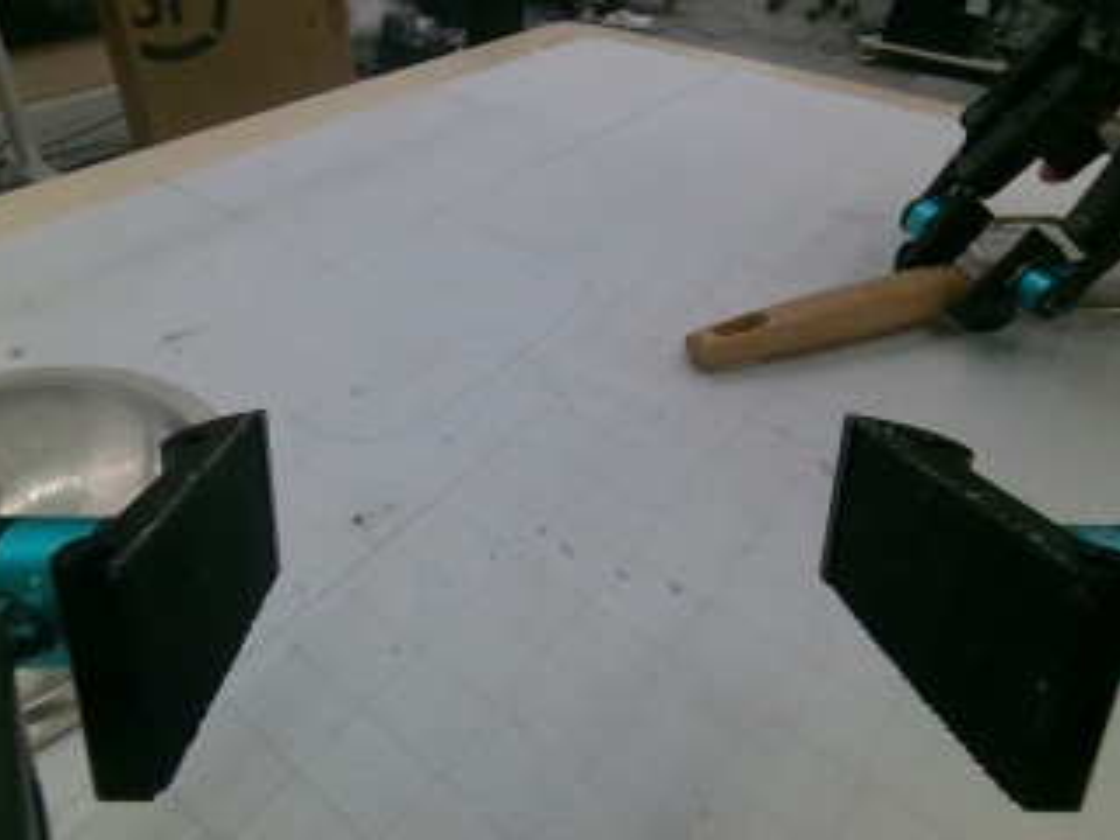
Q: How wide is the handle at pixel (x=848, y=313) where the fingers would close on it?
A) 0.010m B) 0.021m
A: B
